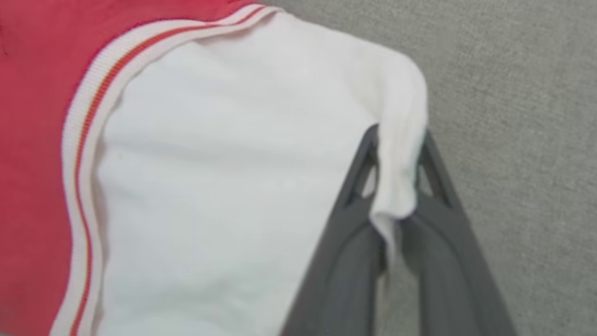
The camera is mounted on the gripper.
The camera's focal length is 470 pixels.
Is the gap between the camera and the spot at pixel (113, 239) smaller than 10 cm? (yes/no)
No.

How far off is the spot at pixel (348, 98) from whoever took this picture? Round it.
13 cm.

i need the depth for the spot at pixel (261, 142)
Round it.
14 cm.

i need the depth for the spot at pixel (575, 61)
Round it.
20 cm.

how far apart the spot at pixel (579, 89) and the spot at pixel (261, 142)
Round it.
16 cm.

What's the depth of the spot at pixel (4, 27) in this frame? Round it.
20 cm.

